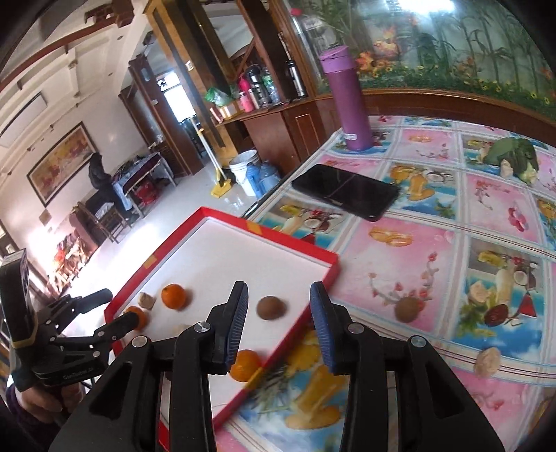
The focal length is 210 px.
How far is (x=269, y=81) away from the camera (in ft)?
4.482

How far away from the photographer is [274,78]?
1.239 meters

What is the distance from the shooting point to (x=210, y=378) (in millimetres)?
171

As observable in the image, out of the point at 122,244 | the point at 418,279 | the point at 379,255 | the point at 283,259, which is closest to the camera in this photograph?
the point at 418,279

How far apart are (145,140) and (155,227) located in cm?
283.6

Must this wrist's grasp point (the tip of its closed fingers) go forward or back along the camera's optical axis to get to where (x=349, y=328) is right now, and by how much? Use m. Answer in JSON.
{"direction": "back", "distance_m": 0.051}

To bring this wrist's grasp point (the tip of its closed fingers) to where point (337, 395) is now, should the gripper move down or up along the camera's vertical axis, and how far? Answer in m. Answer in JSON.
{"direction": "down", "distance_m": 0.097}

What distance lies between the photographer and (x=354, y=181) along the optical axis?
0.309m

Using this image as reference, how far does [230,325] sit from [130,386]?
0.048 metres

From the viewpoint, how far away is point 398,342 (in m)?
0.069

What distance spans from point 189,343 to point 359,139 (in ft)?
1.465

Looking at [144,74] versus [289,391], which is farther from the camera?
[144,74]

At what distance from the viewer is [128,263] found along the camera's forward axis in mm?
2135

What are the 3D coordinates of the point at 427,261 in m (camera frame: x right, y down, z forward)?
(0.160, 0.031, 0.184)

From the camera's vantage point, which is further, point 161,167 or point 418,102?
point 161,167

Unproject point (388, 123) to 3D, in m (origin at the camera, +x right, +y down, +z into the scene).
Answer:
(0.279, -0.271, 0.429)

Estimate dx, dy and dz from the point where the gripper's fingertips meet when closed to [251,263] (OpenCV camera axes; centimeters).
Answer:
(-3.3, 0.3, 13.7)

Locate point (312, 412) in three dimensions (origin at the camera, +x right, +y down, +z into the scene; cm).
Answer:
(3.0, 14.8, 12.6)

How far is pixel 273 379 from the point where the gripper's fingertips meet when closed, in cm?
10.3

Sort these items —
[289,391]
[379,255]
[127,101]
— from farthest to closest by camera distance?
1. [127,101]
2. [379,255]
3. [289,391]

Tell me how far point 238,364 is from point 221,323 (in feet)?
0.335

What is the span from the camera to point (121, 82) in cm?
272.9

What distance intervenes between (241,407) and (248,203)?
1898 mm

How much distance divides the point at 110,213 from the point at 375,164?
3.724m

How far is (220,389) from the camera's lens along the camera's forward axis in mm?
160

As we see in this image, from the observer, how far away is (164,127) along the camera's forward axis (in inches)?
115.53

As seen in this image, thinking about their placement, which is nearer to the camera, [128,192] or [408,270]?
[408,270]
